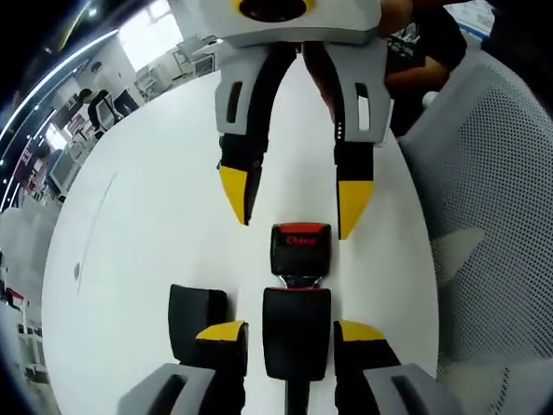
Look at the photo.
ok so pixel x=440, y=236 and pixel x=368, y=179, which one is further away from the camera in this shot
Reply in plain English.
I'd go with pixel x=440, y=236.
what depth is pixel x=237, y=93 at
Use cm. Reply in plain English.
Pixel x=237, y=93 sits about 10.8 cm away.
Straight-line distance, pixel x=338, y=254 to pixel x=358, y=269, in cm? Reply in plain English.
~2.3 cm
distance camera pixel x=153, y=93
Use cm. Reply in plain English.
Its depth is about 261.7 cm.
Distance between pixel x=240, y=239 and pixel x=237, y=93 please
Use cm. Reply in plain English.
Estimated: 13.5 cm.
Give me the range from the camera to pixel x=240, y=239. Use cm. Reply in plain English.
Approximately 19.5 cm.
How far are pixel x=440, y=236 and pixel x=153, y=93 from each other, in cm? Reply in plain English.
Roughly 402.7 cm.
